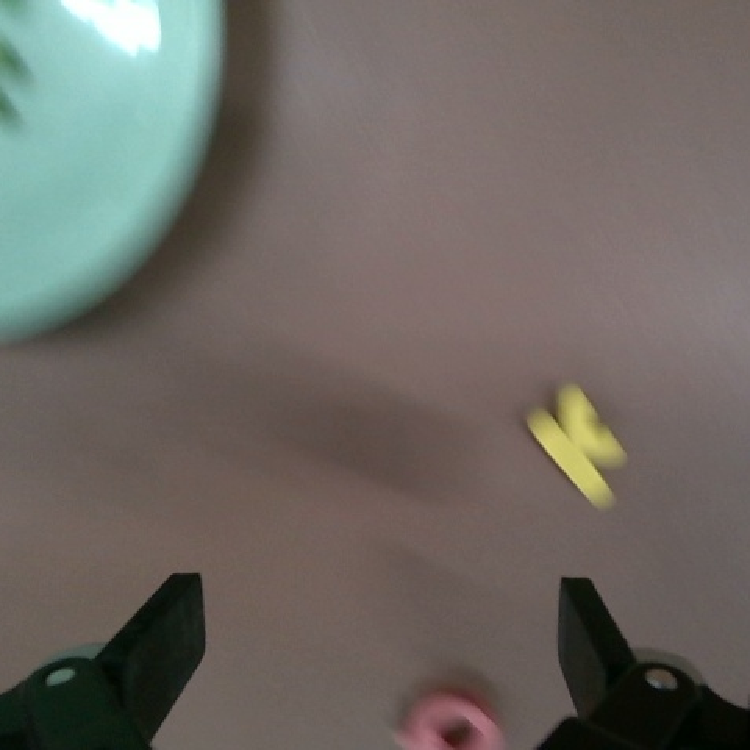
the plate at x=64, y=113 vert. offset from the gripper axis, wrist cam: Up by 147 mm.
the plate at x=64, y=113 along-axis offset from the gripper tips: 46 mm.
L/R of the plate at x=64, y=113 w.r.t. gripper: Left.
